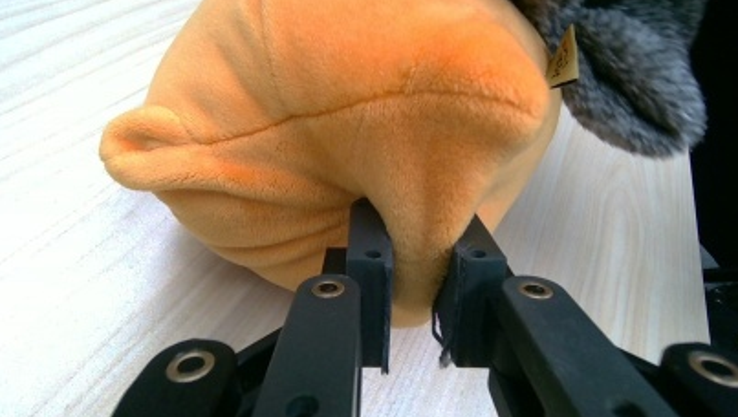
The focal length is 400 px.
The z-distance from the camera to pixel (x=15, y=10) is 18.5 centimeters.
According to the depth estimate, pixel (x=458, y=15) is 7.3 centimeters from the camera.
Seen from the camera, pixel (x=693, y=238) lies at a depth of 27.2 centimeters.
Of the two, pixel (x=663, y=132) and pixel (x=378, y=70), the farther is pixel (x=663, y=132).
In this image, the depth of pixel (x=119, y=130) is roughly 8.7 centimeters.
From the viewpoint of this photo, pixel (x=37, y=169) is 14.6 centimeters away.
